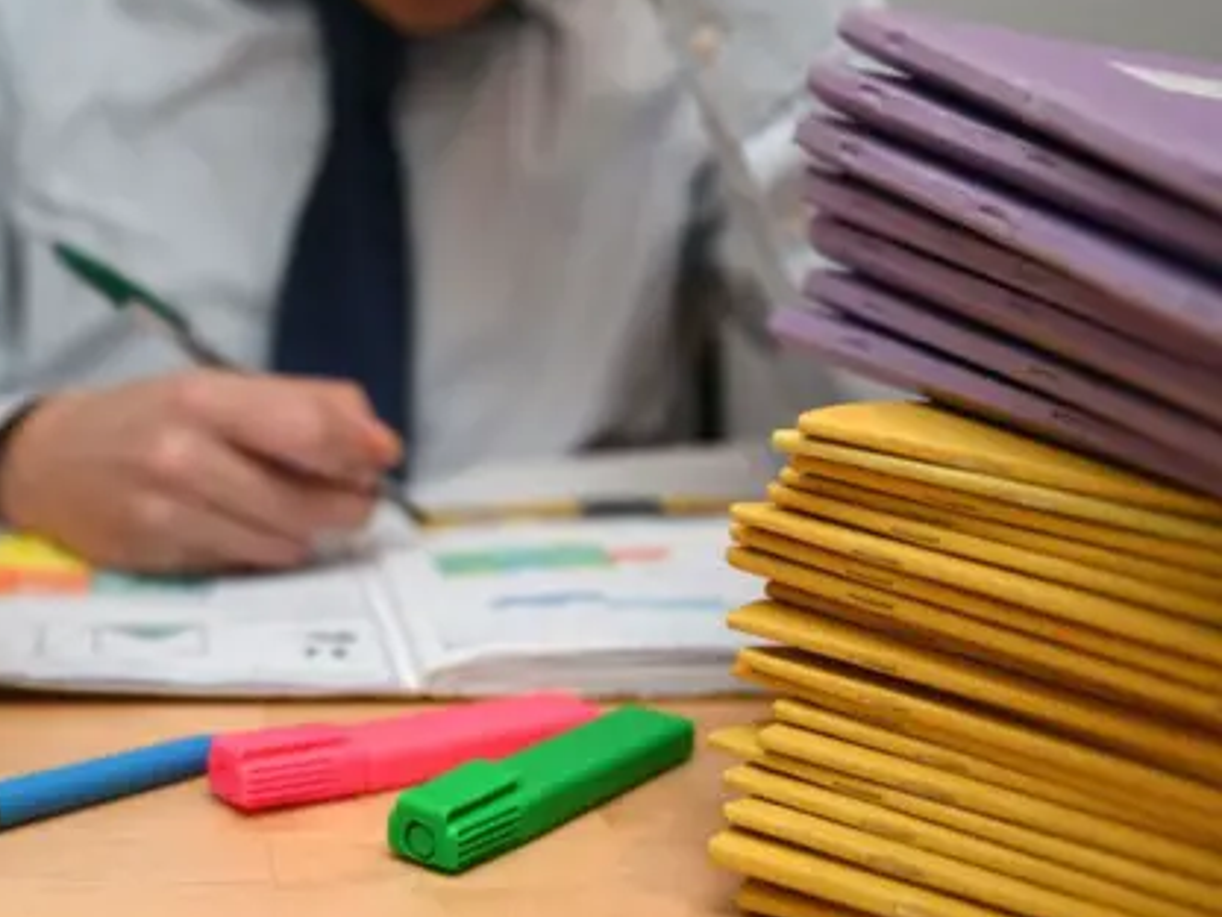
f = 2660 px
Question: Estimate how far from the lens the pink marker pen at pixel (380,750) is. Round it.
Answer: It's about 0.80 metres away.

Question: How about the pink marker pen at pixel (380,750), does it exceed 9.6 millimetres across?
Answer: Yep

